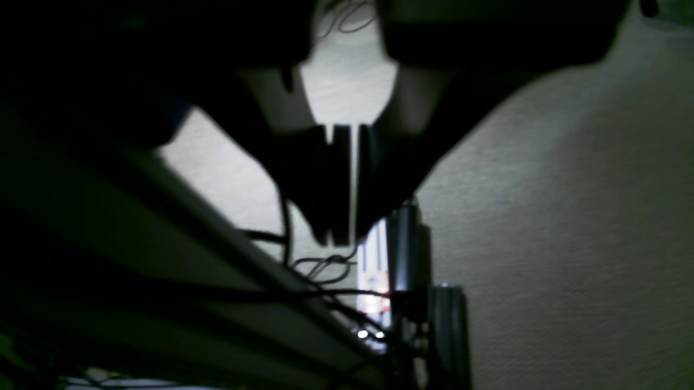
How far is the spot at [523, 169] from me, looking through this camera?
approx. 63.9 cm
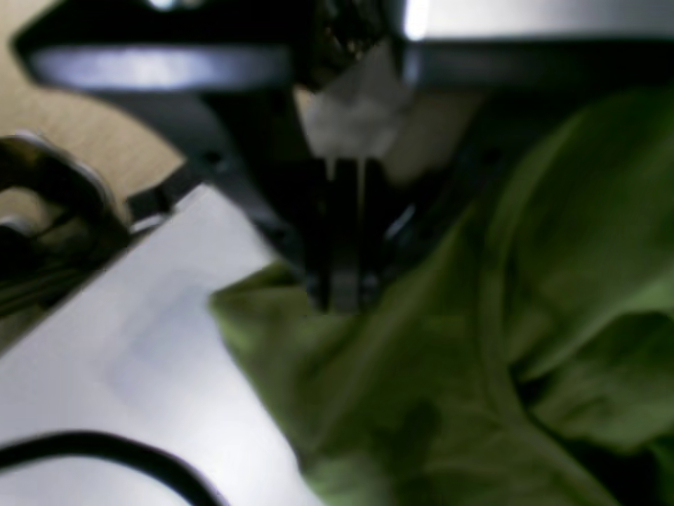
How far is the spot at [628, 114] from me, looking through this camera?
approx. 14.2 cm
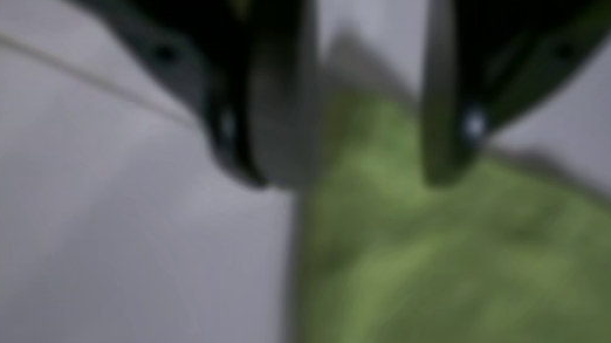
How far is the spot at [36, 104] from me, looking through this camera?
approx. 14.2 cm
